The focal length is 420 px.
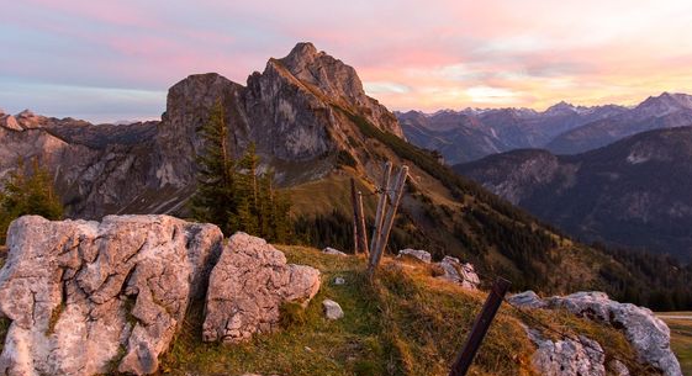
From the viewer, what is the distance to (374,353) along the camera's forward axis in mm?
14149

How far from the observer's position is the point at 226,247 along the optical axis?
1548cm

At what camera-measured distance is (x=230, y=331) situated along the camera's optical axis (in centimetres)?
1399

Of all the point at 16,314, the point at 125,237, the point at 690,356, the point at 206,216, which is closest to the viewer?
the point at 16,314

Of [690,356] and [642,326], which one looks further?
[690,356]

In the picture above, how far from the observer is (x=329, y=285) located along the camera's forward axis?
20.0m

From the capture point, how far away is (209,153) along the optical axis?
3974cm

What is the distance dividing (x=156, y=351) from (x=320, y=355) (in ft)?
16.9

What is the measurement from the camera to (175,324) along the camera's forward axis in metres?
13.2

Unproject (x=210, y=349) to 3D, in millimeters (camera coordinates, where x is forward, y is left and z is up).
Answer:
(13468, 4492, -5329)

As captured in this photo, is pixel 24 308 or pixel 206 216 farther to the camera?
pixel 206 216

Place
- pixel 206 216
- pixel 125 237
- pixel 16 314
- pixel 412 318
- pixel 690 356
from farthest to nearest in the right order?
1. pixel 206 216
2. pixel 690 356
3. pixel 412 318
4. pixel 125 237
5. pixel 16 314

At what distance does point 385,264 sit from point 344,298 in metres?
3.77

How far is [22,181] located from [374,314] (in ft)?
134

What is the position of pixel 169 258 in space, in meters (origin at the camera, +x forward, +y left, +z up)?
(13.96, 6.08, -2.43)

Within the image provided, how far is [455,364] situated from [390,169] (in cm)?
1230

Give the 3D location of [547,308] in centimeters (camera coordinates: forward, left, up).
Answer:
(1910, -878, -535)

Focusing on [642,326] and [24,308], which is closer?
[24,308]

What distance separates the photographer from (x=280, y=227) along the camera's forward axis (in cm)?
4678

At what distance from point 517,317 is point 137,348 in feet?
44.1

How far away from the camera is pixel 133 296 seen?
1316 cm

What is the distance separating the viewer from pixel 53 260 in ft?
40.5

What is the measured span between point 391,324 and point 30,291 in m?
12.0
